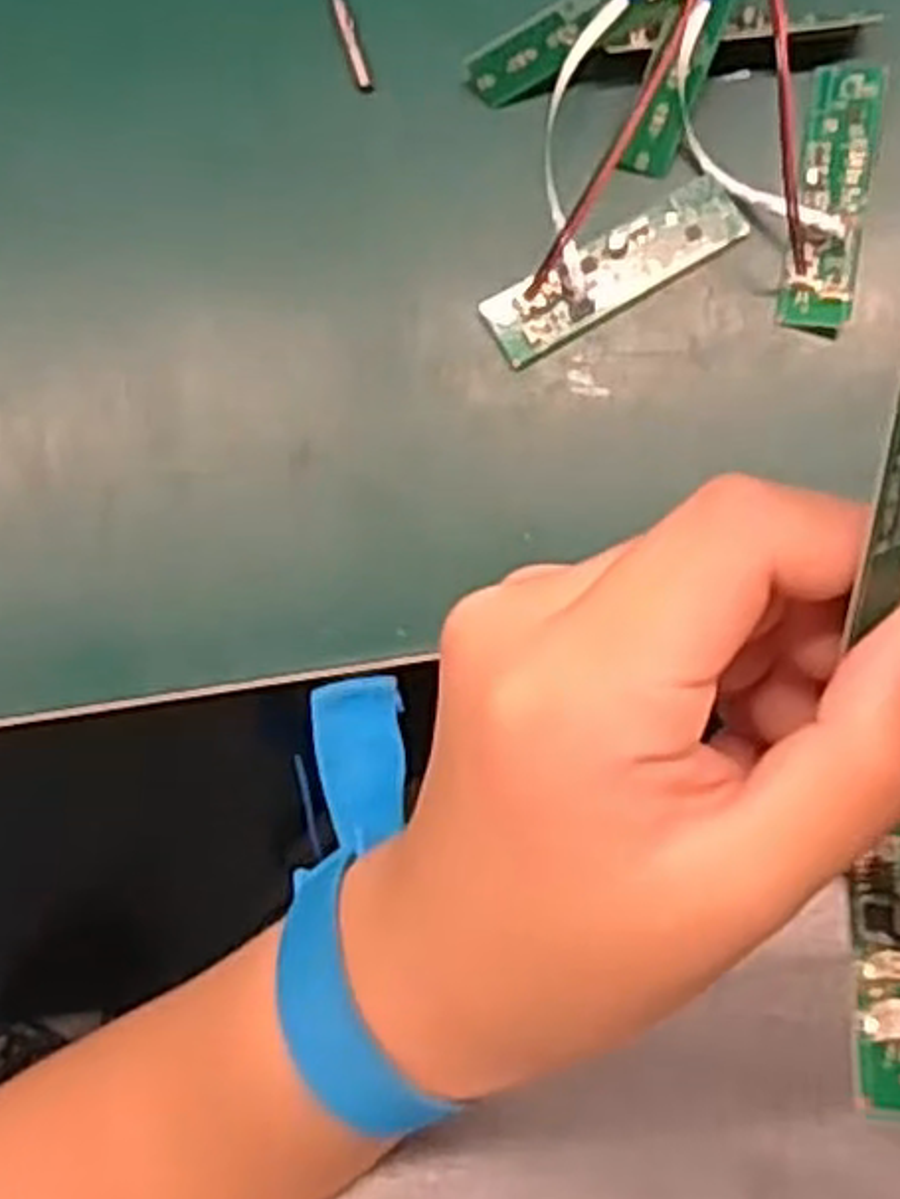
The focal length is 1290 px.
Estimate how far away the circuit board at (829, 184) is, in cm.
39.1
